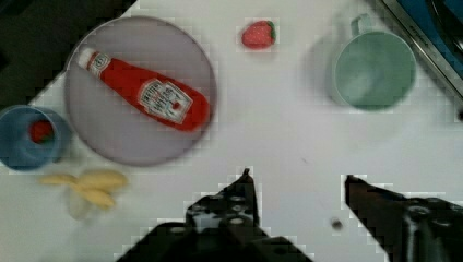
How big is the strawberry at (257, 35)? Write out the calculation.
Physical size ≈ 5.3 cm
Edges: (242, 39), (271, 32)
Apparent size = √((271 − 242)² + (39 − 32)²) = 30 px
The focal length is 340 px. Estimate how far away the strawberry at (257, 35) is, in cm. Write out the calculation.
Depth = focal length × physical size / apparent size = 340 × 5.3 / 30 = 60.1 cm
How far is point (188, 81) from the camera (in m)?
0.63
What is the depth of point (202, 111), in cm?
59.9
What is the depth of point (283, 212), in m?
0.63
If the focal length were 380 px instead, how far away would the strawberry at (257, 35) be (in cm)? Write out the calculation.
Depth = focal length × physical size / apparent size = 380 × 5.3 / 30 = 67.1 cm
